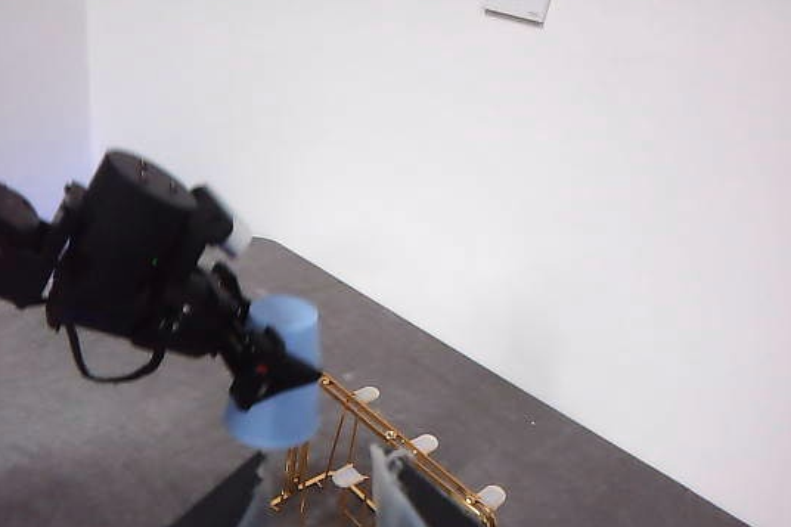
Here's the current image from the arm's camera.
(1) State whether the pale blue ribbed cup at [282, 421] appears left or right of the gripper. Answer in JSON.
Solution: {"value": "left"}
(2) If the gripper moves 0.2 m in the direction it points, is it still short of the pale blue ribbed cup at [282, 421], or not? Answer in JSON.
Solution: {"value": true}
